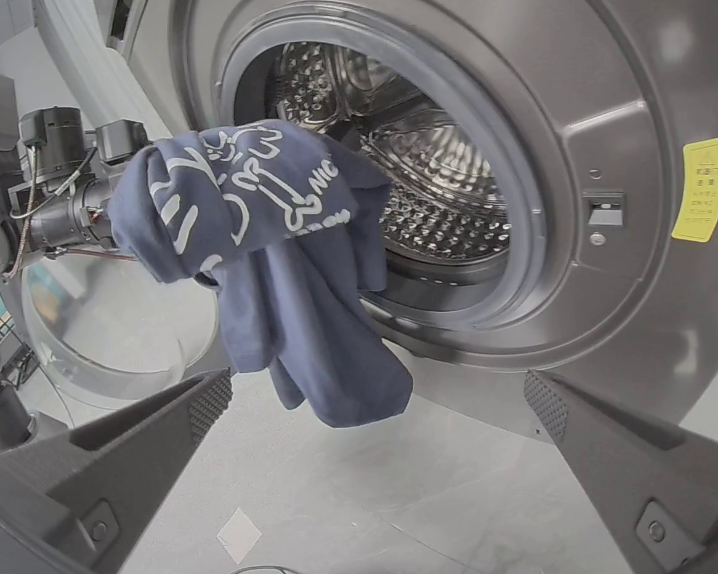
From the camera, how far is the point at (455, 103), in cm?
14 centimetres
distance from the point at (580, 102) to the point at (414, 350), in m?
0.37 metres
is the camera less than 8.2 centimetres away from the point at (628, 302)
No
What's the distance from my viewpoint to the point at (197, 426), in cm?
9 centimetres
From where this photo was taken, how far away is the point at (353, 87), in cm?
51 centimetres
